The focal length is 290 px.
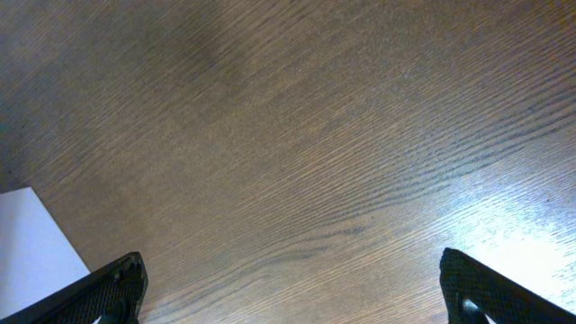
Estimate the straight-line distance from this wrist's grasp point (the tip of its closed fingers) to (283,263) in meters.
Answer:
0.181

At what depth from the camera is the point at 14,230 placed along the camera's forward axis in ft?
0.850

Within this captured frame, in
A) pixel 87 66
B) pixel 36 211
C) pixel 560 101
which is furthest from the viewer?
pixel 36 211

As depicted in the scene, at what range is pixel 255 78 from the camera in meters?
0.240

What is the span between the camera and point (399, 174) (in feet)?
0.775

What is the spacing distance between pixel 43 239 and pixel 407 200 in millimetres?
336

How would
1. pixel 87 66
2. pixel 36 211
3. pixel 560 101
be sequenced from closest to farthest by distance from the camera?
pixel 560 101
pixel 87 66
pixel 36 211

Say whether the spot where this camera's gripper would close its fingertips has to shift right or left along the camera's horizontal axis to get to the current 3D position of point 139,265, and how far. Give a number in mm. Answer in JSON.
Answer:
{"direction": "left", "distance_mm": 46}

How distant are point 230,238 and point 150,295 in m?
0.112

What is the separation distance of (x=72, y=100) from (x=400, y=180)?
301 millimetres

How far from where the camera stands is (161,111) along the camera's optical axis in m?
0.257

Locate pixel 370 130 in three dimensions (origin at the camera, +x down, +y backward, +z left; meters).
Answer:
(-0.025, -0.233, -0.068)

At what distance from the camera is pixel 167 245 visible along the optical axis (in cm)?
28.1

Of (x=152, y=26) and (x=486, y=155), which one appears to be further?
(x=152, y=26)

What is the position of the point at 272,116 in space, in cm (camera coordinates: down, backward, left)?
(-3.7, -24.3, 1.1)

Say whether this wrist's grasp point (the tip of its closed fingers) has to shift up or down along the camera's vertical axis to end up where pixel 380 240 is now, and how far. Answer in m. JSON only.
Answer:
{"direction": "down", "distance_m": 0.033}

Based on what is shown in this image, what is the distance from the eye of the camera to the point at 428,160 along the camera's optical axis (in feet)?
0.758

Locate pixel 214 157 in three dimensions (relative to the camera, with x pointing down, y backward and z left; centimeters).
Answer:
(-0.3, -25.7, 6.2)

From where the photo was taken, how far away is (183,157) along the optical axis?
262mm

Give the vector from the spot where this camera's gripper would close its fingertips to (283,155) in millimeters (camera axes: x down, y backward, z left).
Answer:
(-40, -153, 2)

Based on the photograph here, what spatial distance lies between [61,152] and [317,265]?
0.266 meters

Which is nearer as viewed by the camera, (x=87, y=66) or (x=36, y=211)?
(x=87, y=66)

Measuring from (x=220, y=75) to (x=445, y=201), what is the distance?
21.2cm

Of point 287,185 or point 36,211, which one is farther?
point 36,211

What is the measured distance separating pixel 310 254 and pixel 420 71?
175 mm

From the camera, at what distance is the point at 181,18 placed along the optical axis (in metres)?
0.240

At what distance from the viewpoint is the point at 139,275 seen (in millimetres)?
92
